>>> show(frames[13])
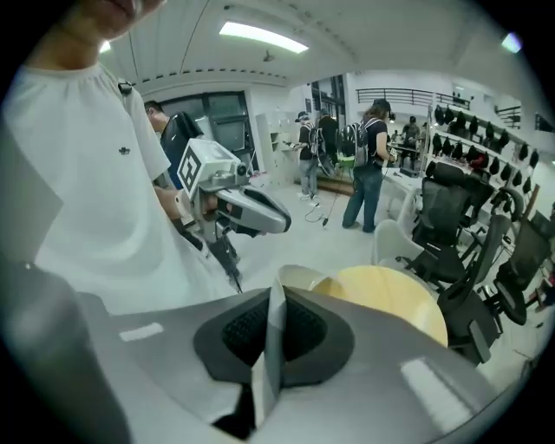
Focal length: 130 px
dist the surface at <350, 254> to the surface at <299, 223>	0.9 m
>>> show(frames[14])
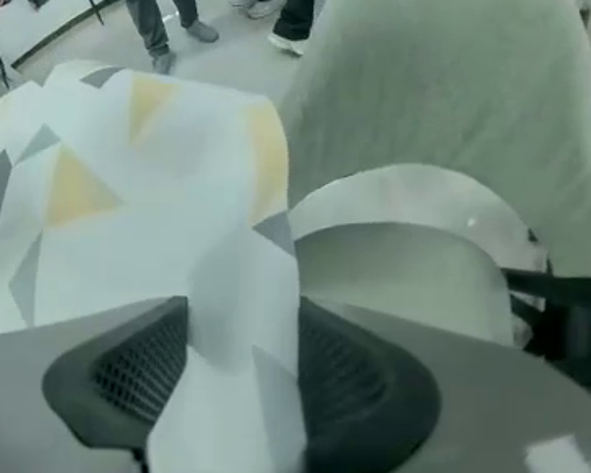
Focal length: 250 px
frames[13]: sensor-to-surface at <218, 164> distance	0.2 m
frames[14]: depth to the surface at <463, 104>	0.2 m
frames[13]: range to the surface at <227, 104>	2.4 m
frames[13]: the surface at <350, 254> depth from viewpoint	1.5 m
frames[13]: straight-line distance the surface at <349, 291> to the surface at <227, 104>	3.8 m
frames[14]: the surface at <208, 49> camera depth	1.2 m
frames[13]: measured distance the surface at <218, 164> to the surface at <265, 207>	0.1 m
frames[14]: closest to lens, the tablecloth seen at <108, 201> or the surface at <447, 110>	the tablecloth seen at <108, 201>
